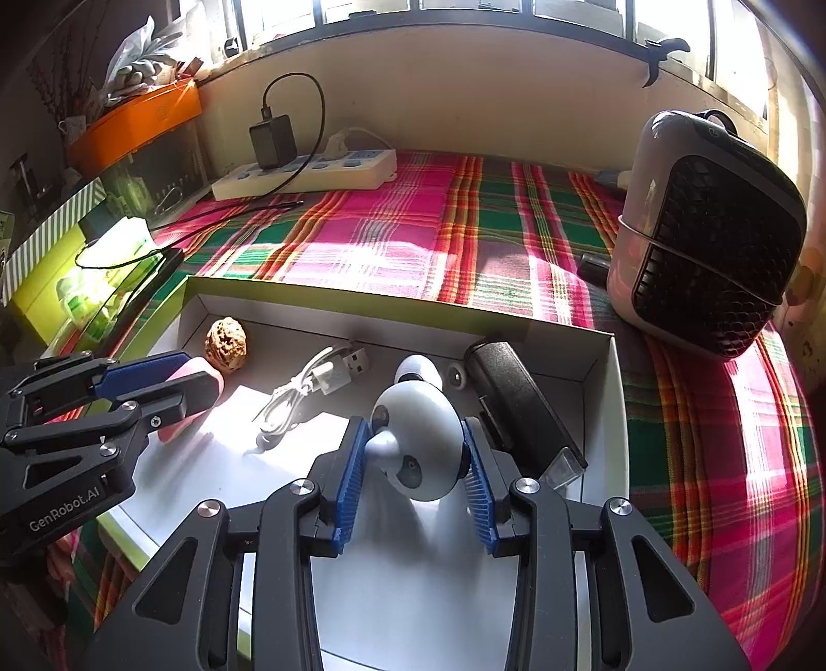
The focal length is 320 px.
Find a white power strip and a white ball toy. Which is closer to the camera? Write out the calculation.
White power strip: pixel (365, 169), depth ≈ 28.4 cm
White ball toy: pixel (417, 446), depth ≈ 10.1 cm
Compare the depths: 10.1 < 28.4
Answer: white ball toy
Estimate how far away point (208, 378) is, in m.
0.126
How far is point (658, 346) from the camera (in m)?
0.149
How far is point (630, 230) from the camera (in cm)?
12.9
